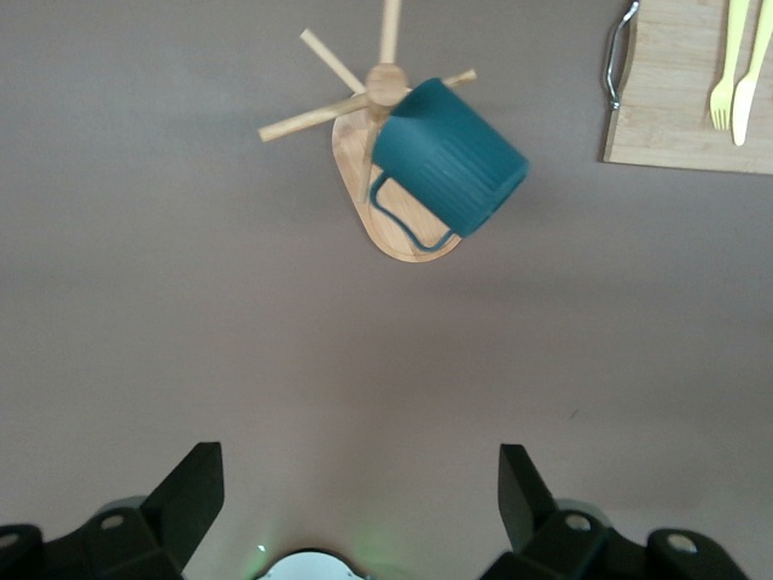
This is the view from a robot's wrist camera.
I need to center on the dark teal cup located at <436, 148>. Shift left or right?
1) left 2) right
2) right
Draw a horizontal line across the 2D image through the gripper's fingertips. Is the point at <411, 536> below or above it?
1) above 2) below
2) below
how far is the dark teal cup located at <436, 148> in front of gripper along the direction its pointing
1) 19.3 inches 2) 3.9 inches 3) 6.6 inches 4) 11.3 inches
3) 6.6 inches
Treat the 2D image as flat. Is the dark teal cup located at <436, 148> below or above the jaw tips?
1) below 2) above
2) above
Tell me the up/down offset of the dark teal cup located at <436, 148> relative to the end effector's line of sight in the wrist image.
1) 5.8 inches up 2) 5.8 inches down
1) 5.8 inches up
